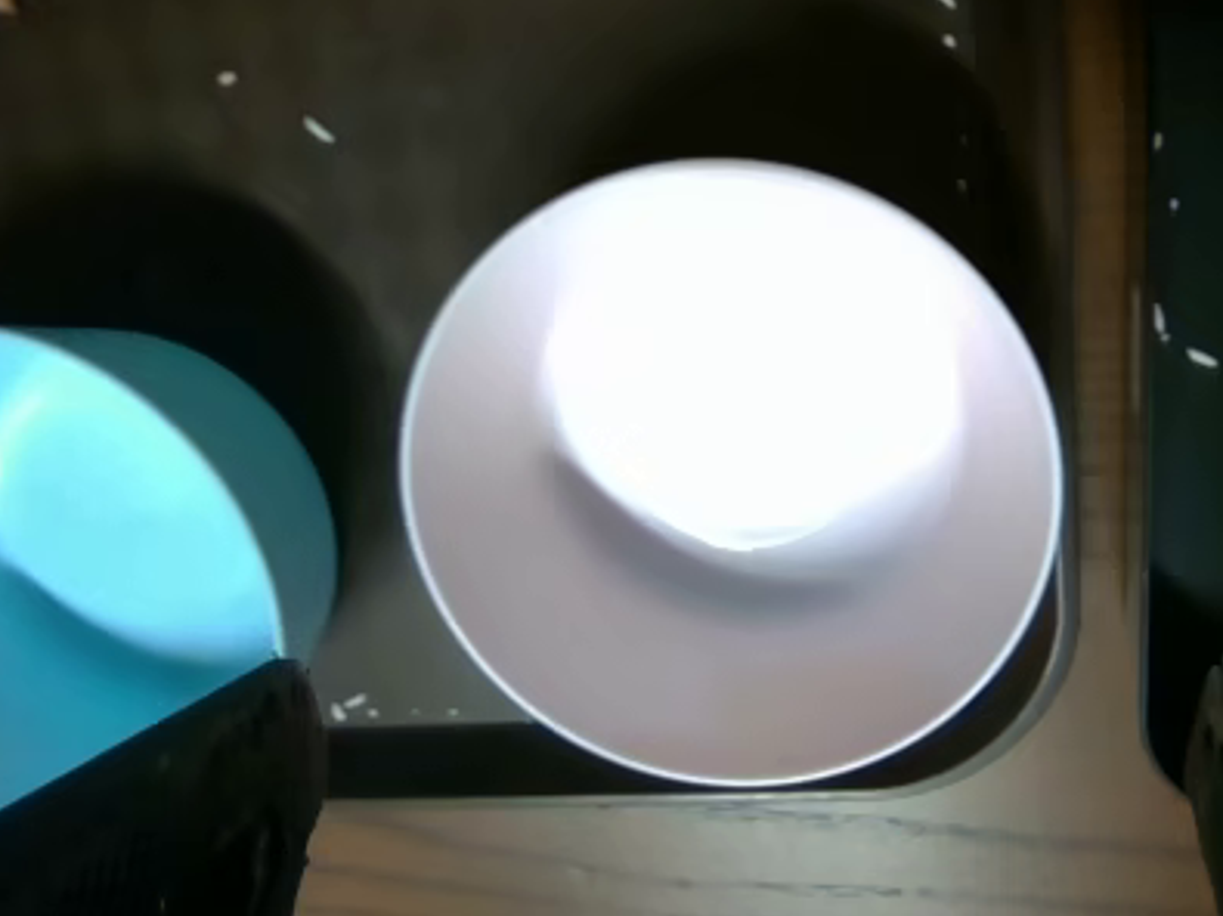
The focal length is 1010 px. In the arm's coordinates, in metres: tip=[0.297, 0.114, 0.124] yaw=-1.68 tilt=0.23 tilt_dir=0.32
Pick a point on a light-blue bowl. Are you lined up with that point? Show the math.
Light-blue bowl: at (47, 524)
Spot straight below the gripper: (805, 416)
Error right in the image: about -0.190 m
Error up in the image: about -0.034 m
Image right, in the arm's axes = (cos(yaw), sin(yaw)) = (cos(-1.68), sin(-1.68)) = (-0.109, -0.994)
Image up, in the arm's axes = (-sin(yaw), cos(yaw)) = (0.994, -0.109)
Move = error right * image right + error up * image up = -0.190 * (-0.109, -0.994) + (-0.034) * (0.994, -0.109) = (-0.013, 0.193) m
Target = tip + move = (0.297, 0.114) + (-0.013, 0.193) = (0.284, 0.307) m
Length of the move = sqrt((-0.013)^2 + 0.193^2) = 0.193 m
Lined up (within 0.02 m)? 0.193 >= 0.02, so no
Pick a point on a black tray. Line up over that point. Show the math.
Black tray: at (26, 174)
Spot straight below the gripper: (805, 416)
Error right in the image: about -0.180 m
Error up in the image: about 0.053 m
Image right, in the arm's axes = (cos(yaw), sin(yaw)) = (cos(-1.68), sin(-1.68)) = (-0.109, -0.994)
Image up, in the arm's axes = (-sin(yaw), cos(yaw)) = (0.994, -0.109)
Move = error right * image right + error up * image up = -0.180 * (-0.109, -0.994) + 0.053 * (0.994, -0.109) = (0.072, 0.173) m
Target = tip + move = (0.297, 0.114) + (0.072, 0.173) = (0.369, 0.287) m
Length of the move = sqrt(0.072^2 + 0.173^2) = 0.187 m
Already lined up (within 0.02 m)? 0.187 >= 0.02, so no
